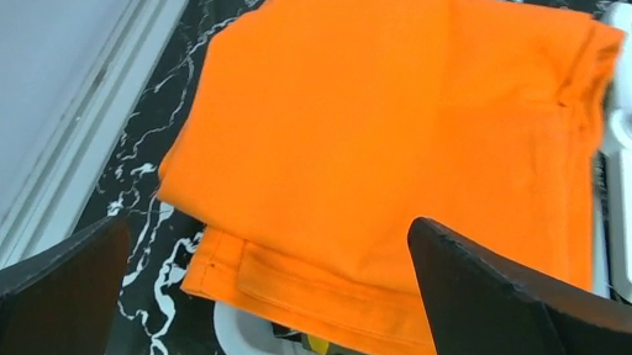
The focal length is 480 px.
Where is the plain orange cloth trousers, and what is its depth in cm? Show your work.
Location: (364, 105)
Opposite edges: (180, 131), (592, 207)
Size in pixels = √((592 − 180)² + (207 − 131)²) = 419 px
Actual size ≈ 28.3 cm
Distance = focal length × actual size / size in pixels = 480 × 28.3 / 419 = 32.4 cm
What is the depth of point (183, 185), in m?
0.321
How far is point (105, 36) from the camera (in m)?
0.571
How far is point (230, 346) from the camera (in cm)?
30.5
